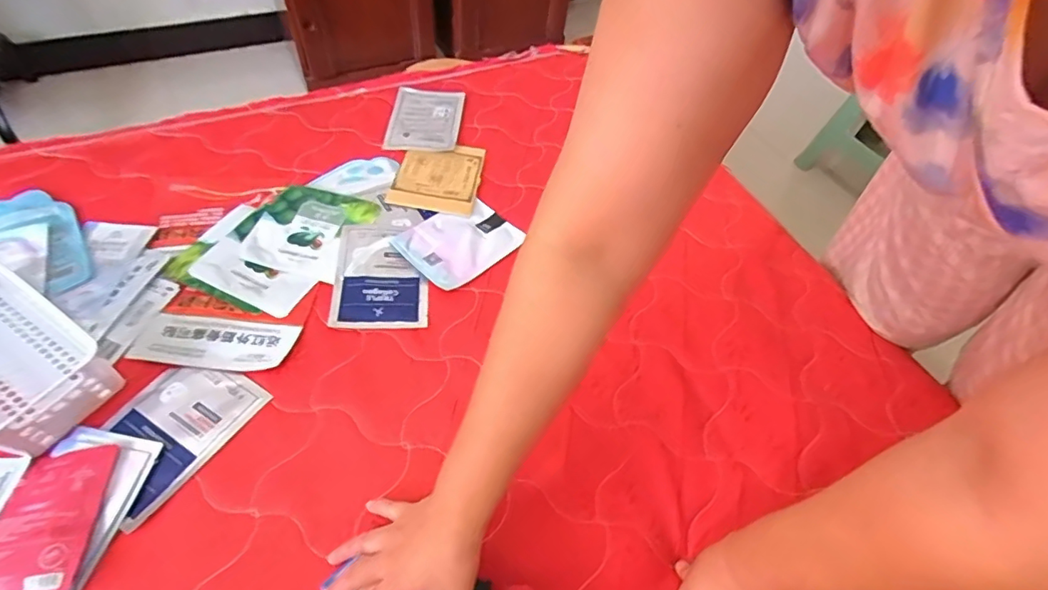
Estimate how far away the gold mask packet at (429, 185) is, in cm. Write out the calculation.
Edges: (393, 181), (481, 181)
Actual size ≈ 13.5 cm
Apparent size = 481 − 393 = 88 px
Focal length ≈ 520 px
Distance = focal length × actual size / apparent size = 520 × 13.5 / 88 = 79.8 cm
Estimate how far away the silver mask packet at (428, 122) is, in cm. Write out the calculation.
Edges: (389, 118), (462, 118)
Actual size ≈ 12.5 cm
Apparent size = 462 − 389 = 73 px
Distance = focal length × actual size / apparent size = 520 × 12.5 / 73 = 89.0 cm
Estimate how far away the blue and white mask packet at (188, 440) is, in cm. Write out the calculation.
Edges: (120, 529), (264, 388)
Actual size ≈ 21.0 cm
Apparent size = √((264 − 120)² + (529 − 388)²) = 202 px
Distance = focal length × actual size / apparent size = 520 × 21.0 / 202 = 54.1 cm
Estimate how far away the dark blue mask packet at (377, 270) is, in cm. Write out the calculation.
Edges: (377, 224), (377, 329)
Actual size ≈ 13.8 cm
Apparent size = 329 − 224 = 105 px
Distance = focal length × actual size / apparent size = 520 × 13.8 / 105 = 68.3 cm
